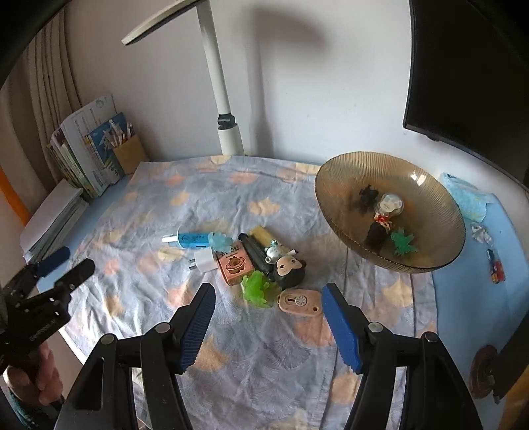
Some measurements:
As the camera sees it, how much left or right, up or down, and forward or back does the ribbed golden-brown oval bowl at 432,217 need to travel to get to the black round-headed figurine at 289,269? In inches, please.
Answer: 10.6 in left, 2.8 in down and 1.4 in back
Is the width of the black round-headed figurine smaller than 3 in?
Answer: yes
